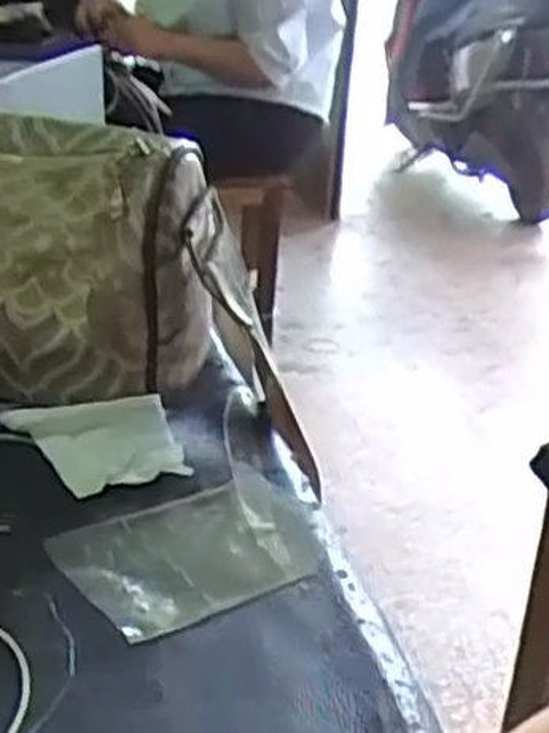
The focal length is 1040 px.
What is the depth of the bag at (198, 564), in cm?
44.4
